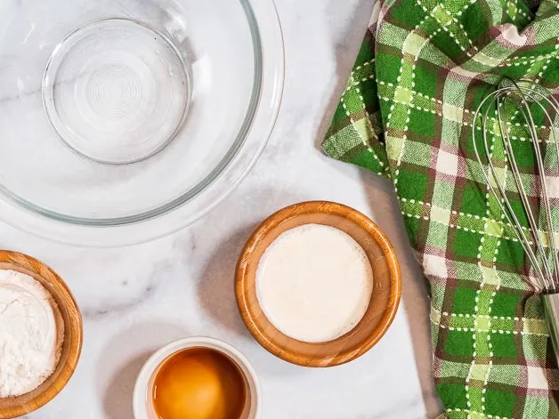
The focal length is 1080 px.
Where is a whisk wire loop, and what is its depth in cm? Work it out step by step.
Position in the image: (497, 183)
Opposite edges: (507, 85), (557, 290)
Size in pixels = sqrt((557 - 507)**2 + (290 - 85)**2) = 211 px
Physical size ~ 11.9 cm
Depth = focal length * physical size / size in pixels = 1080 * 11.9 / 211 = 60.9 cm
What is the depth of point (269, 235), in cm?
58.4
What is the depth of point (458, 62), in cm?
60.7
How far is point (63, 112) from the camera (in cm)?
59.4
